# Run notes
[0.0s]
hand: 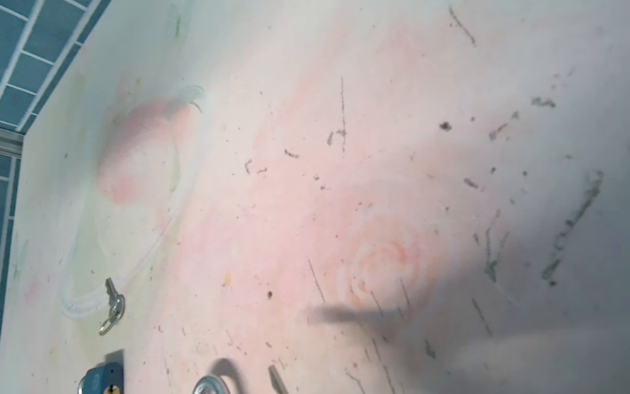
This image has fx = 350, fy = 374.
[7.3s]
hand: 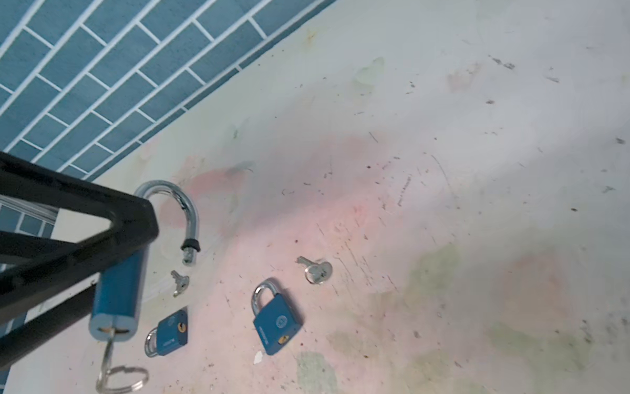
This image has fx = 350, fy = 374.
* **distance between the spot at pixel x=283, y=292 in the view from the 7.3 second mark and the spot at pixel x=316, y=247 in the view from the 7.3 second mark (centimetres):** 5.0
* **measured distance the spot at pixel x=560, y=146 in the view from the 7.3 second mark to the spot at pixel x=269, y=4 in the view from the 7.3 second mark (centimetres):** 39.5
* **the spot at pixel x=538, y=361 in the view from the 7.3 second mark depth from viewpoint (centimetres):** 19.9
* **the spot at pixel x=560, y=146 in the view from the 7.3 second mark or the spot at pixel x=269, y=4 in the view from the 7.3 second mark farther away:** spot at pixel x=269, y=4 in the view from the 7.3 second mark
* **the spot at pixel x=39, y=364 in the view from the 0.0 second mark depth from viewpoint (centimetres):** 37.1
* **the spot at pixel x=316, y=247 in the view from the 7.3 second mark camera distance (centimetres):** 32.8
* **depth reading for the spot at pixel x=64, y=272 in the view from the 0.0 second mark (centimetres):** 35.9
